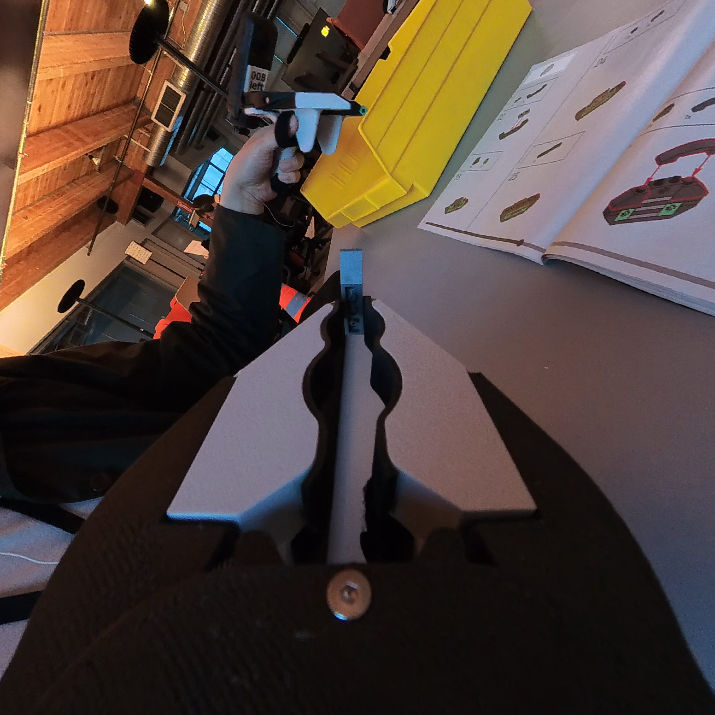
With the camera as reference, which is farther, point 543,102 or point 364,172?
point 364,172

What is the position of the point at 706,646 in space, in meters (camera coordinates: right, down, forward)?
(0.086, 0.071, 0.096)

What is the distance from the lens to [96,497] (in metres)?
0.316

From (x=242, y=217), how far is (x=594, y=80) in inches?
15.53

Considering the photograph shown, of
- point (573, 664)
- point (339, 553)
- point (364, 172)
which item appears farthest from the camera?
point (364, 172)

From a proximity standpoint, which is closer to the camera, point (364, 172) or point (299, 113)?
point (299, 113)

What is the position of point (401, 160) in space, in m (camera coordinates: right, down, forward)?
(0.045, -0.198, 0.361)

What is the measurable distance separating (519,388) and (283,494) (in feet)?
0.465

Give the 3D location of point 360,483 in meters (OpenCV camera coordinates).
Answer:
(0.002, 0.081, 0.244)

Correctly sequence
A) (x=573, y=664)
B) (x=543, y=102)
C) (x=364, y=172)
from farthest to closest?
1. (x=364, y=172)
2. (x=543, y=102)
3. (x=573, y=664)

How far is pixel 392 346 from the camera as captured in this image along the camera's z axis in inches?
4.19

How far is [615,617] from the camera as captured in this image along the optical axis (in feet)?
0.176

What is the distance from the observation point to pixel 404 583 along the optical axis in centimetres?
5.3

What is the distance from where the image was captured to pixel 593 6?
294mm

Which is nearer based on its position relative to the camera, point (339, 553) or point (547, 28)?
point (339, 553)

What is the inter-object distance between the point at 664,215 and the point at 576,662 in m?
0.163

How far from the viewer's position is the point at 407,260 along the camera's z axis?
13.95 inches

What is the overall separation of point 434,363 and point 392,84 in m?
0.355

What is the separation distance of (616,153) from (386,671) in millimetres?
245

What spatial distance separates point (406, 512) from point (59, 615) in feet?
0.179

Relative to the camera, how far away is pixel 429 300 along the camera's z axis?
283 mm

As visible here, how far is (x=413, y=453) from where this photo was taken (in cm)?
7.6

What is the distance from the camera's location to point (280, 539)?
7.5cm
